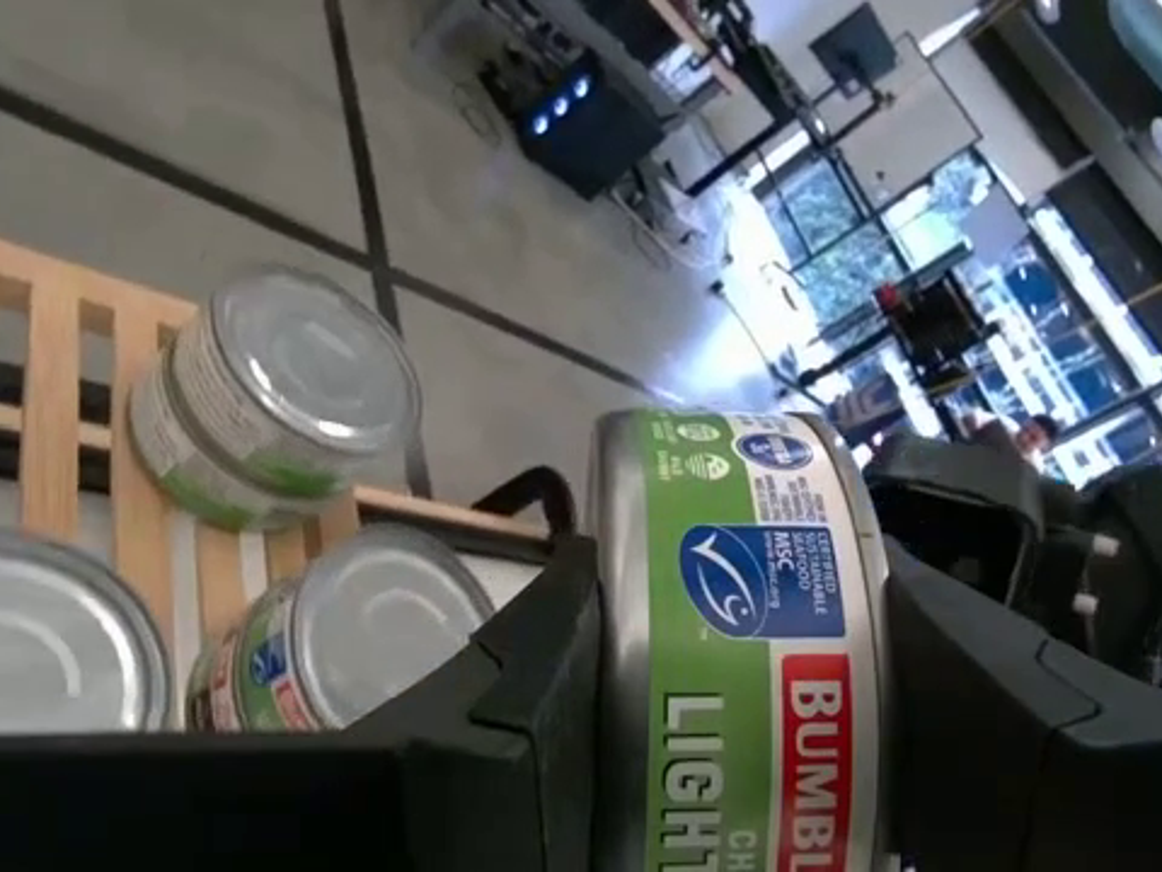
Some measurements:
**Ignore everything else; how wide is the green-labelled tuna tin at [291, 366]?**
0.077 m

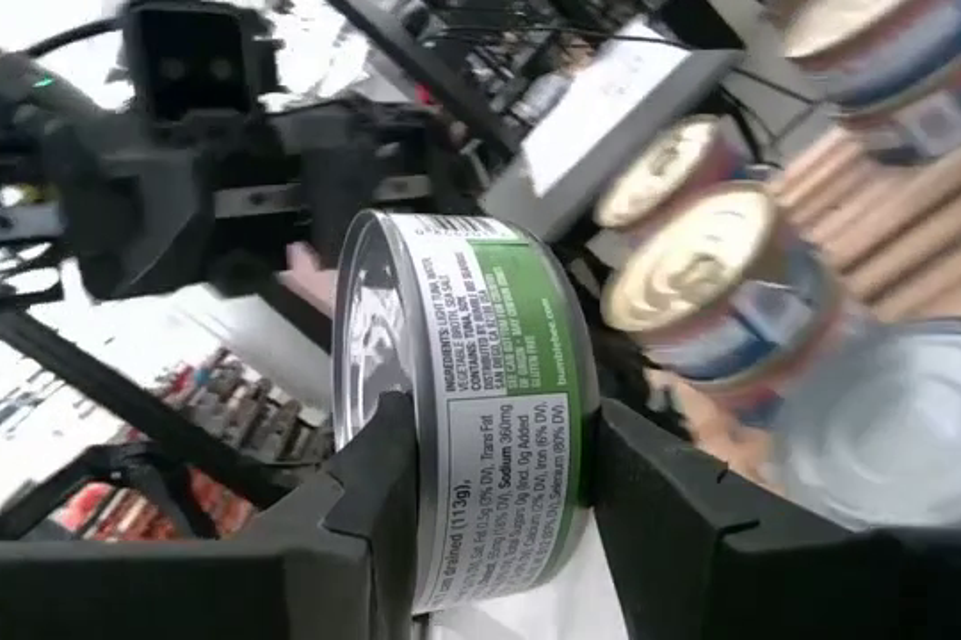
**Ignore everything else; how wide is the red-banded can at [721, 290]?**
0.077 m

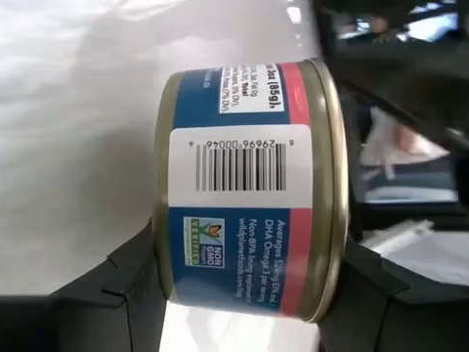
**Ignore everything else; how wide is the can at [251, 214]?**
0.044 m

